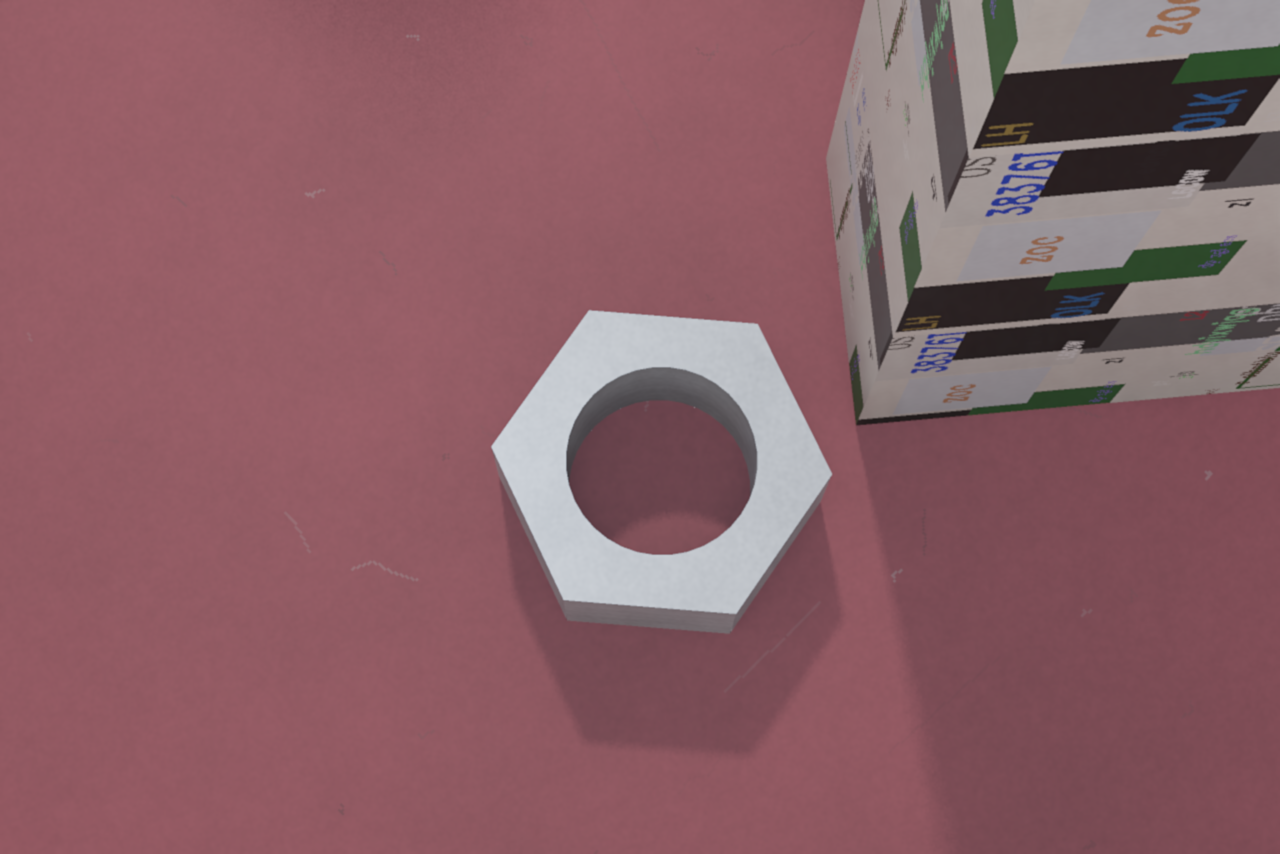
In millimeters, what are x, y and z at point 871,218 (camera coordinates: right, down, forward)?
(28, -26, 324)

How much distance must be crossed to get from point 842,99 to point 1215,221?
0.262 feet

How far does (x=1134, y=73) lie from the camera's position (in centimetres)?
22.5

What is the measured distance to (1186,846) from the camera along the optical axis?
35.3cm

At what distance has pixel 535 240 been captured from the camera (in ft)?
1.212

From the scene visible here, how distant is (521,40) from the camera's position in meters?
0.375

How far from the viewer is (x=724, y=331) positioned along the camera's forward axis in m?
0.346

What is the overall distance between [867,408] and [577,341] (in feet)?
0.132

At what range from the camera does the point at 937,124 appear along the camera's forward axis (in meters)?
0.262

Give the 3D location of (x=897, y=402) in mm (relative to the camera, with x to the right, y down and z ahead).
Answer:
(34, -3, 351)

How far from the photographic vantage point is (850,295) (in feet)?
1.166

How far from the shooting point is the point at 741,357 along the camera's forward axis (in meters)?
0.345

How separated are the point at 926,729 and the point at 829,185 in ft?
0.253

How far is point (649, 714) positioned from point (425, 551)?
38 mm

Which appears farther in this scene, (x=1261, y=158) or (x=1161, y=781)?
(x=1161, y=781)

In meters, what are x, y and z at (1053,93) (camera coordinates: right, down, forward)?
(0.036, -0.029, 0.228)

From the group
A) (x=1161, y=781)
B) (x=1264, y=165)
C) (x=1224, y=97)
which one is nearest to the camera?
(x=1224, y=97)

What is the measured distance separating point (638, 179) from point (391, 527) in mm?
60

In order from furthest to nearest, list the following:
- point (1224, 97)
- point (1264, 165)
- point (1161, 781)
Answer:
1. point (1161, 781)
2. point (1264, 165)
3. point (1224, 97)

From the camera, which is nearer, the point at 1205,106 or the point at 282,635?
the point at 1205,106

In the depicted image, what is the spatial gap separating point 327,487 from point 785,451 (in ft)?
0.213

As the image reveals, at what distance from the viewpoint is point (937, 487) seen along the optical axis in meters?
0.362
